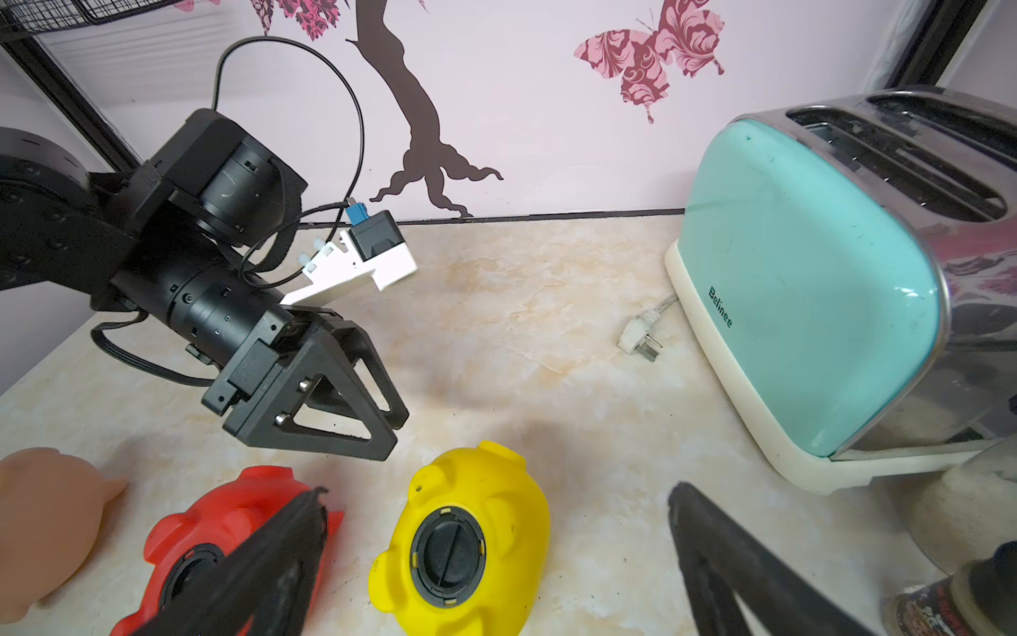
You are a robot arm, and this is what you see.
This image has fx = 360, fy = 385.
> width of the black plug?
About 4.5 cm
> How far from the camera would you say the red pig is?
About 25.0 cm
